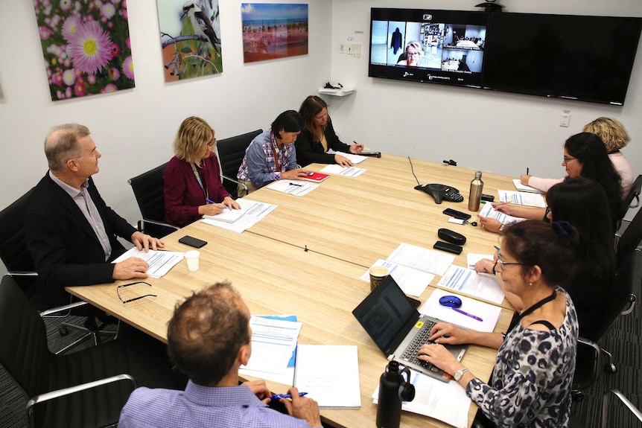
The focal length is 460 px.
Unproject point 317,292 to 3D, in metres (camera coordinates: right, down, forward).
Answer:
(-0.02, 0.37, 2.17)

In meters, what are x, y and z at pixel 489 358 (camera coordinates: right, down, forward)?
(0.65, 0.56, 1.78)

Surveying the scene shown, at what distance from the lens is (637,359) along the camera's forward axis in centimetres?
304

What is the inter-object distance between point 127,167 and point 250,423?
331 centimetres

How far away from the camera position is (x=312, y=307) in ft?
6.72

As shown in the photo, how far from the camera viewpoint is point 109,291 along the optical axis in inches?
85.6

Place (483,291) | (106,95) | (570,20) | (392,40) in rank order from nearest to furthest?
(483,291) → (106,95) → (570,20) → (392,40)

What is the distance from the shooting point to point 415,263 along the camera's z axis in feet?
7.97

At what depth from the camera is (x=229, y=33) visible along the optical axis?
4703mm

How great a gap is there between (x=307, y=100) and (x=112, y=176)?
1812 mm

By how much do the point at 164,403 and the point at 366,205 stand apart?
2.15 meters

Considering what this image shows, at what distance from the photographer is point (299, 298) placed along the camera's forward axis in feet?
6.95

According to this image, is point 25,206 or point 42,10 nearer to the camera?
point 25,206

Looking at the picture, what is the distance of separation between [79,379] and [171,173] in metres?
1.55

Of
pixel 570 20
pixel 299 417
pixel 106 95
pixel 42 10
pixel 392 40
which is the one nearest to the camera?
pixel 299 417

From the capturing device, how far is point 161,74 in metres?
4.11

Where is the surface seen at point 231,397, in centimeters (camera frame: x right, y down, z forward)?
(-24, 50, 124)

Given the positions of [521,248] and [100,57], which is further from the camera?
[100,57]

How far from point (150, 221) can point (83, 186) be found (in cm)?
68

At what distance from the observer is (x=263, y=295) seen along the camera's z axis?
2.13 metres

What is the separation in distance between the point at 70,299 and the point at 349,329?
161 cm

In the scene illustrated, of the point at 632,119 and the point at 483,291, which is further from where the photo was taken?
the point at 632,119

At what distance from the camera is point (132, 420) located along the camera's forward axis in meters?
1.25
